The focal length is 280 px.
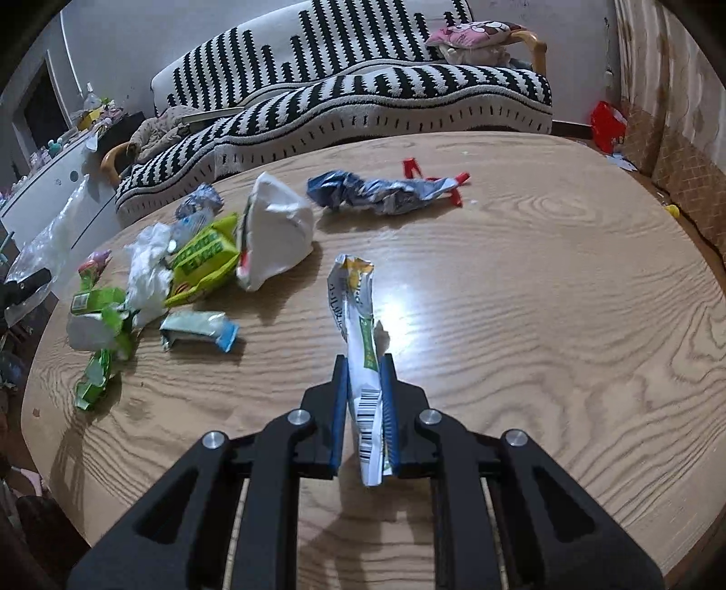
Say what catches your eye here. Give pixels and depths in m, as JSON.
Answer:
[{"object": "blue wrapper", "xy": [381, 191], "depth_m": 0.217}, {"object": "table", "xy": [545, 318], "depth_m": 0.144}]

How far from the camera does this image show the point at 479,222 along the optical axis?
207 mm

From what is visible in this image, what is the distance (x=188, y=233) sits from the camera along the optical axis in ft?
0.833

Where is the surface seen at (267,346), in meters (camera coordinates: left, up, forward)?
(0.064, -0.032, 0.174)

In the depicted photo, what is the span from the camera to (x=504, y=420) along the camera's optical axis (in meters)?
0.116

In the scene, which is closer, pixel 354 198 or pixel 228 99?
pixel 354 198

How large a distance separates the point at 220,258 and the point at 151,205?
0.923 meters

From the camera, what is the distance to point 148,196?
0.722 meters

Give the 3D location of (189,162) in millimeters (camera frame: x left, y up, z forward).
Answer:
(552, 426, 676)

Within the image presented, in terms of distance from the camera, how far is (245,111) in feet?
2.268

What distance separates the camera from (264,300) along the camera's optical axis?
200 millimetres

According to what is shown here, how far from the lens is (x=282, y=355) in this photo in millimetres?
167

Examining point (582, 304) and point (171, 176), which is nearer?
point (582, 304)

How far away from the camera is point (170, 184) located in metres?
0.710

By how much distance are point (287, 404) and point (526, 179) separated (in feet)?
0.969

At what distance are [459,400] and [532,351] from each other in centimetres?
5.1

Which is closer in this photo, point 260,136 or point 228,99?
point 260,136

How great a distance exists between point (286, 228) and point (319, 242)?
49mm
